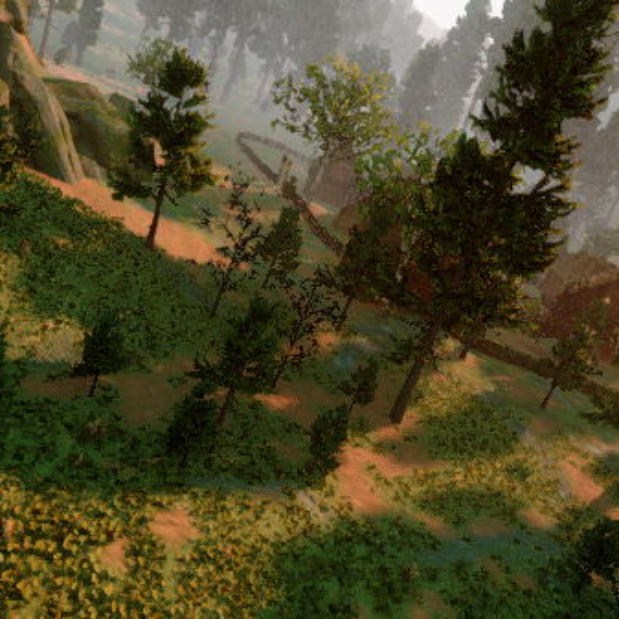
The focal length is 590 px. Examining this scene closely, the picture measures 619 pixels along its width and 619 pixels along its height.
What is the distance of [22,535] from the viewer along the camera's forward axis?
48.5ft

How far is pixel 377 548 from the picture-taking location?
22.5 meters

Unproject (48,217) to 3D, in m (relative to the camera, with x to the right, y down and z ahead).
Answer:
(-13.89, -4.92, 30.79)

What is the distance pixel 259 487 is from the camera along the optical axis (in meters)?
22.4

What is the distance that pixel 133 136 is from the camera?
3312 cm

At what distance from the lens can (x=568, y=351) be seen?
37.8 metres

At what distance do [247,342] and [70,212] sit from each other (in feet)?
52.3

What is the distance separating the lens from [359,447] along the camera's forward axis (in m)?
29.8

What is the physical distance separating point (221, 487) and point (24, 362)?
9368 millimetres

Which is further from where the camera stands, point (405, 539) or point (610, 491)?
point (610, 491)

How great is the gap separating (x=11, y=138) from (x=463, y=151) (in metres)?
25.4

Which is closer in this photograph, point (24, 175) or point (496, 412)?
point (24, 175)

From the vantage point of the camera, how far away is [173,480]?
2004 cm

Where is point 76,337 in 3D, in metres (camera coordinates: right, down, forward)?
(-10.06, 1.15, 25.13)

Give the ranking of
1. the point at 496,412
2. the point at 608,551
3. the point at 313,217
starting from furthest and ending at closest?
the point at 313,217
the point at 496,412
the point at 608,551

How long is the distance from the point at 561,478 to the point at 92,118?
40.7 meters

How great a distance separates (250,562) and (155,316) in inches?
613

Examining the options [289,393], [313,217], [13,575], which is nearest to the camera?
[13,575]

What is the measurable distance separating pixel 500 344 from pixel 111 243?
94.4 feet

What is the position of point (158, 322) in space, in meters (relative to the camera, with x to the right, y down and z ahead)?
(-7.83, 0.62, 30.29)

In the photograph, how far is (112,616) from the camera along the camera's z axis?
1394cm

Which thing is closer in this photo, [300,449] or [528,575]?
[528,575]

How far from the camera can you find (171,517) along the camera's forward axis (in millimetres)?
17969
